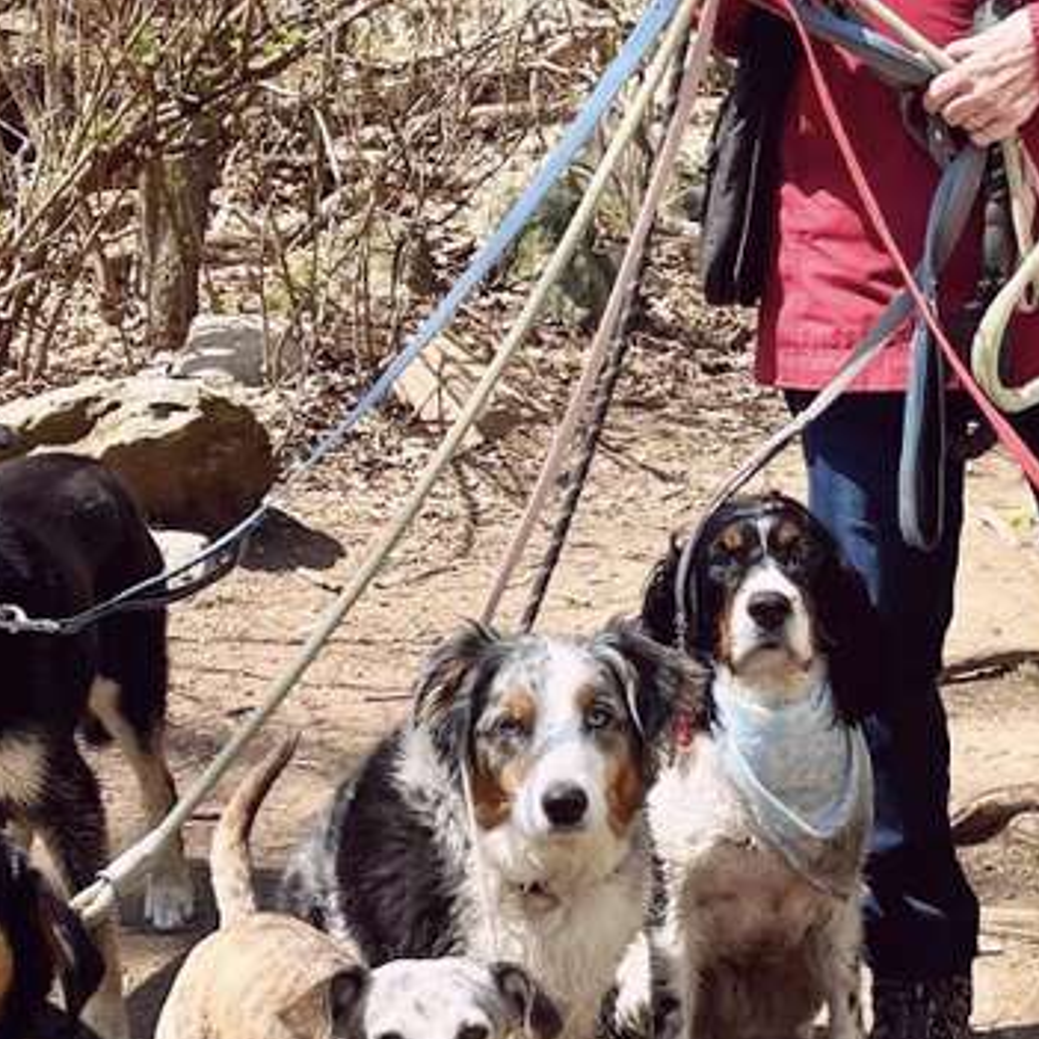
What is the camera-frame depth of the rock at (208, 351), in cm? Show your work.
Edges: (161, 358), (269, 358)
Actual size parallel to the image plane ≈ 40.0 cm
Apparent size = 269 − 161 = 108 px
Focal length ≈ 2610 px
Depth = focal length × actual size / apparent size = 2610 × 40.0 / 108 = 966.7 cm
